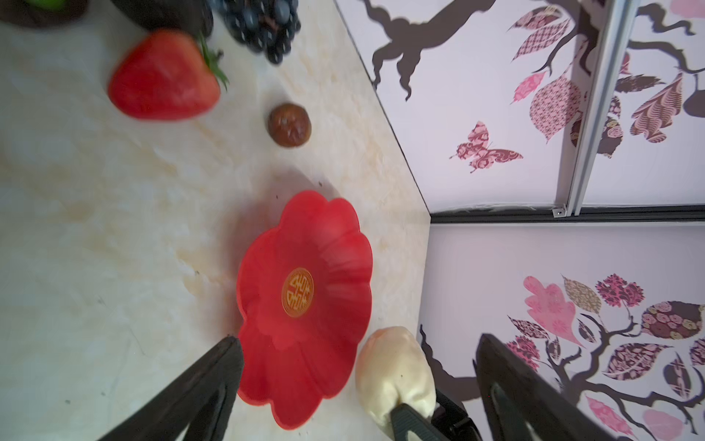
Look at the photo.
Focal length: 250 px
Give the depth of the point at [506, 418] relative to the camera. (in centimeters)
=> About 8.0 cm.
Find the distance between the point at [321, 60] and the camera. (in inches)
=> It's about 15.9 in away.
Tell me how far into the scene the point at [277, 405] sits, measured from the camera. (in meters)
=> Approximately 0.246 m.
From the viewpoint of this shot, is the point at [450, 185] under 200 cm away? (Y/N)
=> Y.
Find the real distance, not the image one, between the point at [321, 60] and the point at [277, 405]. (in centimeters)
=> approx 44.4 cm
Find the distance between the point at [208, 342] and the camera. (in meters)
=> 0.240 m, roughly.
